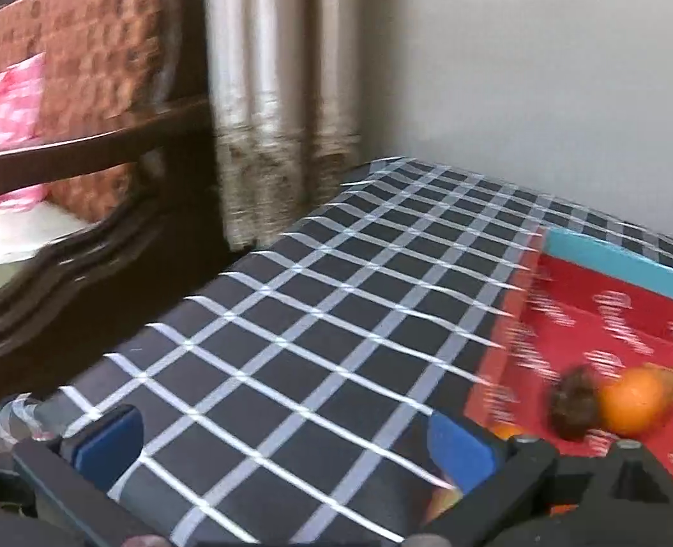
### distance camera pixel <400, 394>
257mm

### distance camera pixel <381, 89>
615mm

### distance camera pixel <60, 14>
702mm

